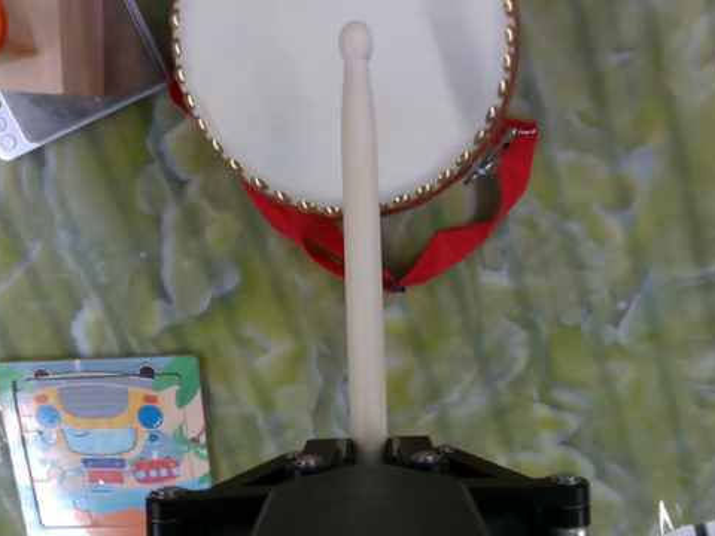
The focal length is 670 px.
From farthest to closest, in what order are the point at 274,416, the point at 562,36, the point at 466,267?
the point at 274,416 > the point at 466,267 > the point at 562,36

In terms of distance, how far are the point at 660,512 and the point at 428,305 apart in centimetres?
24.1

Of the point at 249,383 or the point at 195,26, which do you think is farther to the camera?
the point at 249,383

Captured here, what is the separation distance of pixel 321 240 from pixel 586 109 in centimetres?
19.1

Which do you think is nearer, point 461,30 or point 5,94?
point 461,30

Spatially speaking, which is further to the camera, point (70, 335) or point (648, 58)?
point (70, 335)

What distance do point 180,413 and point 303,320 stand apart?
0.12 m

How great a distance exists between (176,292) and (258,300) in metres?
0.06

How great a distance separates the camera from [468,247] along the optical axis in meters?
0.45

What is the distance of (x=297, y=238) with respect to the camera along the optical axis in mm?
447

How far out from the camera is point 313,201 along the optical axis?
34.6 cm

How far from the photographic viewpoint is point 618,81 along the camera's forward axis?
0.43 m

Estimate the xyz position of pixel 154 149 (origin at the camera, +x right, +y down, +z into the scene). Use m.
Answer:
(-0.135, -0.079, 0.452)

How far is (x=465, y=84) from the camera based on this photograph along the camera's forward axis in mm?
326

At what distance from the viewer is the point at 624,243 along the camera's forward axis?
45.4 cm

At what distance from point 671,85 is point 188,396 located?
390 millimetres

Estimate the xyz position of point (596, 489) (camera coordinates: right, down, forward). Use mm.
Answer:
(179, 166, 501)

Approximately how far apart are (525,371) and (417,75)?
0.810 feet

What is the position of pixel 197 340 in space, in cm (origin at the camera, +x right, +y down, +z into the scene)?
(-11.5, 5.2, 48.5)

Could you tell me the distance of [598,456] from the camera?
1.621ft

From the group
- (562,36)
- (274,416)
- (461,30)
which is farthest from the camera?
(274,416)

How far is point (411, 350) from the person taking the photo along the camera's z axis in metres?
0.48

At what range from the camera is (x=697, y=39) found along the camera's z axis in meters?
0.42
